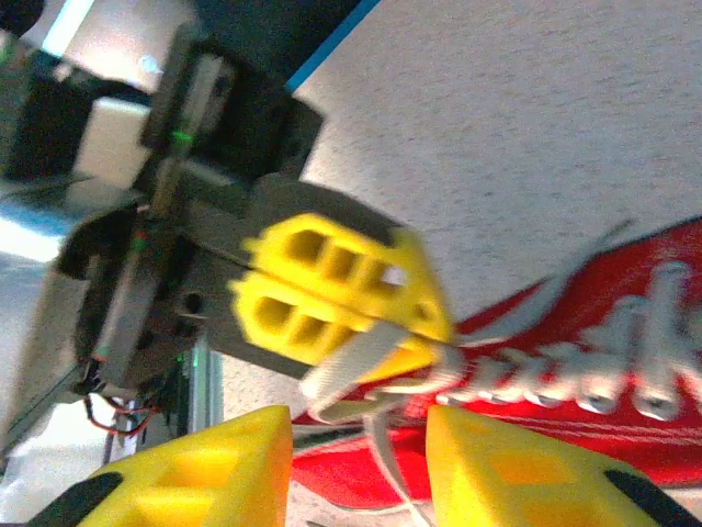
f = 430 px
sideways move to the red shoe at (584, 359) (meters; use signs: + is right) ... 0.072
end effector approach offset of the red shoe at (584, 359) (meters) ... 0.042
